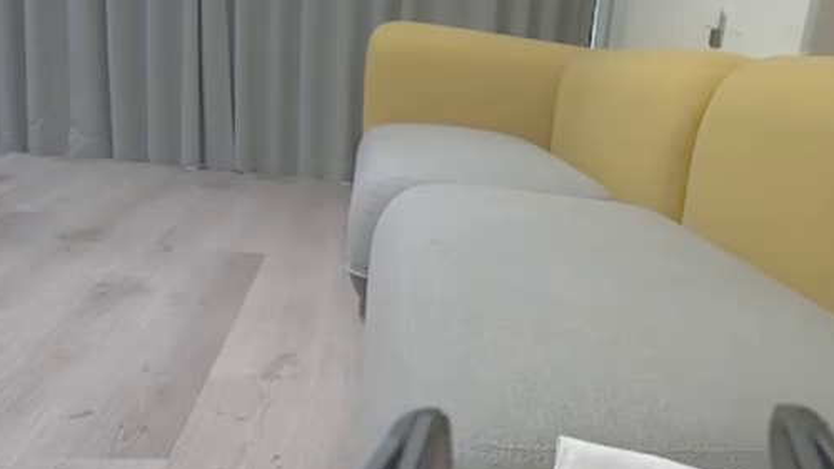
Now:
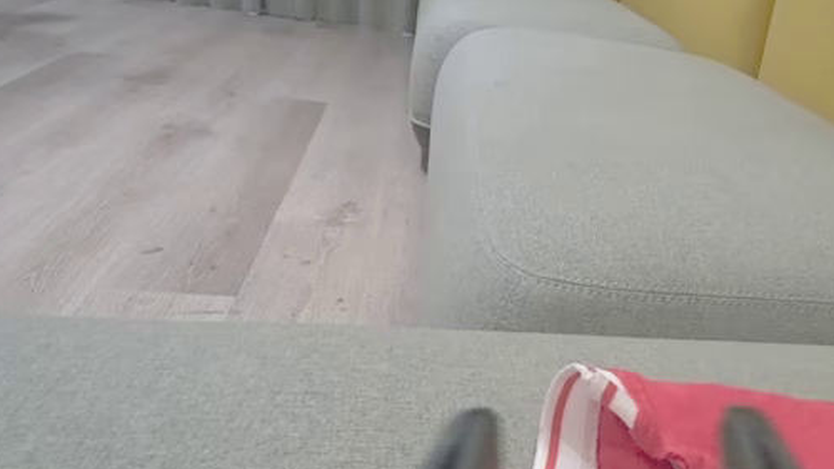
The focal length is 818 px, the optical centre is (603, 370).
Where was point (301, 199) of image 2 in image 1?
[237, 353]
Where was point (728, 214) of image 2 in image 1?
[655, 370]
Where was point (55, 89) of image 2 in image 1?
out of view
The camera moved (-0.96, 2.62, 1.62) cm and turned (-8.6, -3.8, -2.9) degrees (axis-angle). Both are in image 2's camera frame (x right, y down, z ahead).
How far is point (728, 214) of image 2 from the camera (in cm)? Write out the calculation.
In image 1: (655, 370)
Lens distortion: small
Corrected for the turn = (655, 370) rotated by (8.6, 3.8, 2.9) degrees = (714, 250)
Shift in y = 250 - 214 = 36 px
Pixels from centre = 250 - 370 = -120 px
Depth = (focal length * move down - pixels from centre * move ahead) / shift = (818 * 2.62 - (-120) * 1.62) / 36 = (2143.16 - (-194.4)) / 36 = 2337.56 / 36 = 64.9 cm
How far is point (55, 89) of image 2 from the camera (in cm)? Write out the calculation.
In image 1: out of view, so can't triangulate
Estimated depth ≈ 185.3 cm
